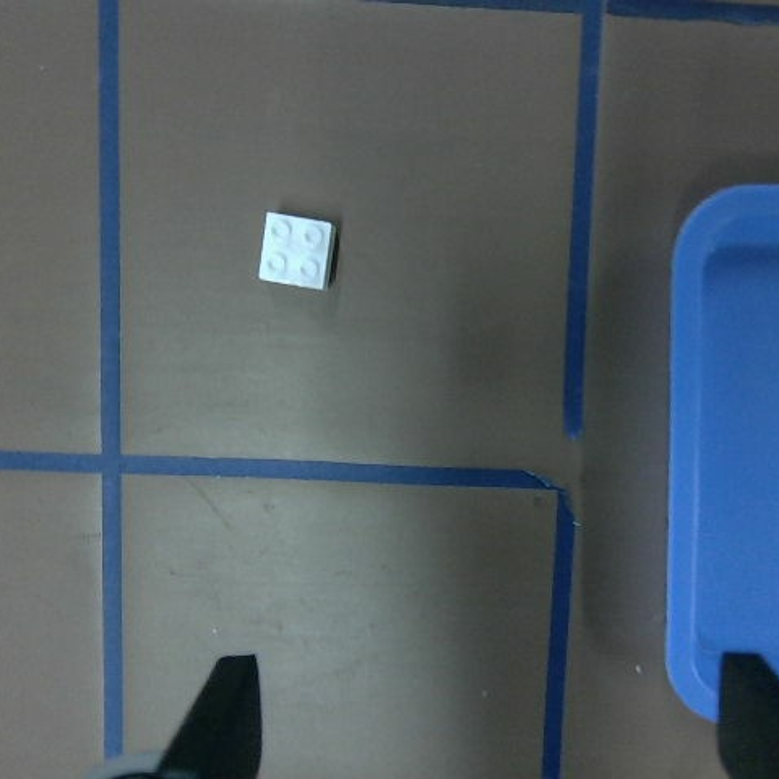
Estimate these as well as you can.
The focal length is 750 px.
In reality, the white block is 0.034 m wide.
